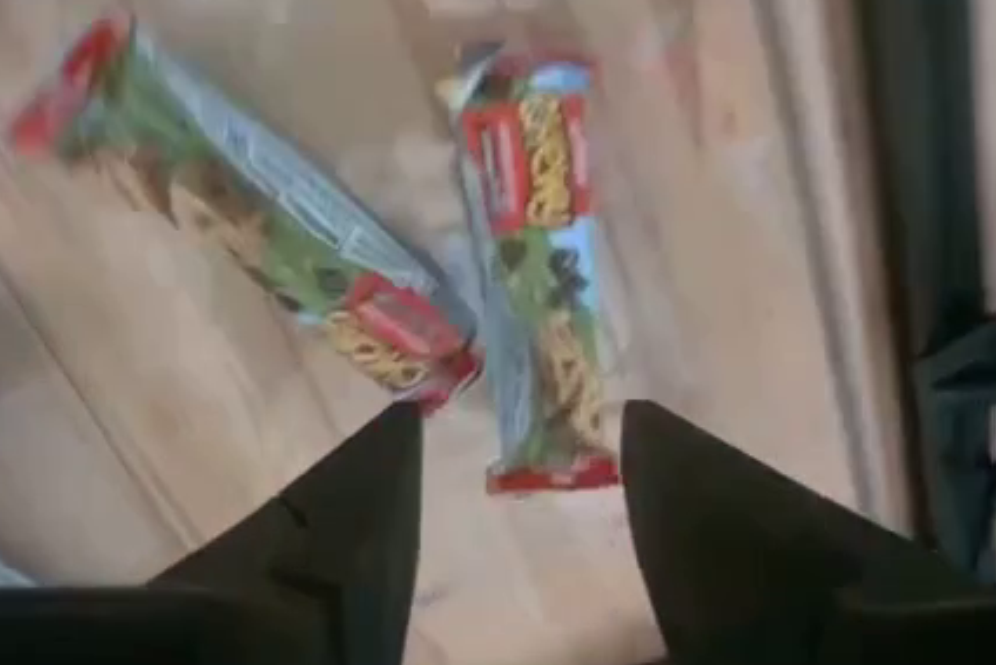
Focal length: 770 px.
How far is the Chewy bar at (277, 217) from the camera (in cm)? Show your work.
Physical size ≈ 12.5 cm
Edge pixels: (57, 75), (471, 343)
Size in pixels = √((471 − 57)² + (343 − 75)²) = 493 px
Depth = focal length × physical size / size in pixels = 770 × 12.5 / 493 = 19.5 cm
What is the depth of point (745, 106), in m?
0.21
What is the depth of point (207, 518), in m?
0.24
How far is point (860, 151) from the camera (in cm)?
21.8
